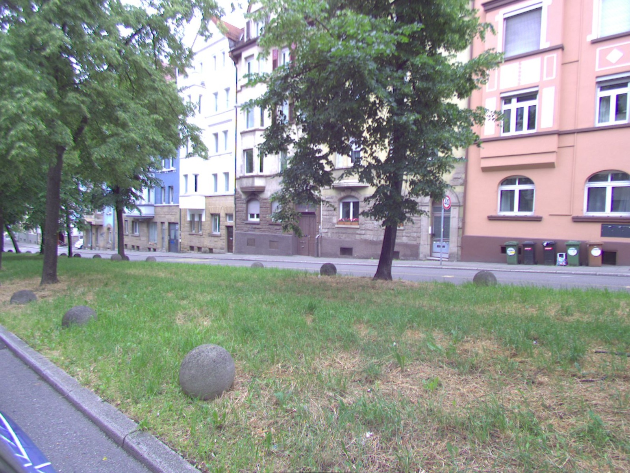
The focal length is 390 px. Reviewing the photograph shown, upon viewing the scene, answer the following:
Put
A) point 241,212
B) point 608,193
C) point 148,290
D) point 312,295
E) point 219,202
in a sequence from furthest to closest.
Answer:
point 219,202 > point 241,212 > point 608,193 > point 148,290 > point 312,295

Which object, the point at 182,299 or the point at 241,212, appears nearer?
the point at 182,299

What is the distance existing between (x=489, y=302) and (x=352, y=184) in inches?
633

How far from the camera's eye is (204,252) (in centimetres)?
3323

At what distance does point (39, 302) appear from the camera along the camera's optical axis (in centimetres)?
863

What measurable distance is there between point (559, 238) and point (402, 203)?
35.9 ft

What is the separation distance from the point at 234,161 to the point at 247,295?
954 inches

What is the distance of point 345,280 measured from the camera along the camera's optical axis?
9.29 m

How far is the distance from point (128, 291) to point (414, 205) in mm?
6589

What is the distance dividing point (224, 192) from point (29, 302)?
76.9 feet

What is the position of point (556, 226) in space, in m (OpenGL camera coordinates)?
(9.55, 0.38, -15.37)

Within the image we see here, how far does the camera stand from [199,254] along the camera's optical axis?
1334 inches

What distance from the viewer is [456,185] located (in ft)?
22.9

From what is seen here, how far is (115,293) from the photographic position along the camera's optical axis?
863 centimetres

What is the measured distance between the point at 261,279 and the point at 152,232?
35661mm

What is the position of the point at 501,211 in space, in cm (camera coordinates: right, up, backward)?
(824, 108, -1719)

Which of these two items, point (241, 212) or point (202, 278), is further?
point (241, 212)

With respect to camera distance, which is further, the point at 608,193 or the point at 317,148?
the point at 608,193

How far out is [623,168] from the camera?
45.6ft

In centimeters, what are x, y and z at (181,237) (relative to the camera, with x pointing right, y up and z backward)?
(-1212, -4, -3594)

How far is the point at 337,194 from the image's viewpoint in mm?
23117

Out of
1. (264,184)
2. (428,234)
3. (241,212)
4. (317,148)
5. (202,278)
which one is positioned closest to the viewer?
(317,148)

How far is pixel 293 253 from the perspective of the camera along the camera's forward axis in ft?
85.1
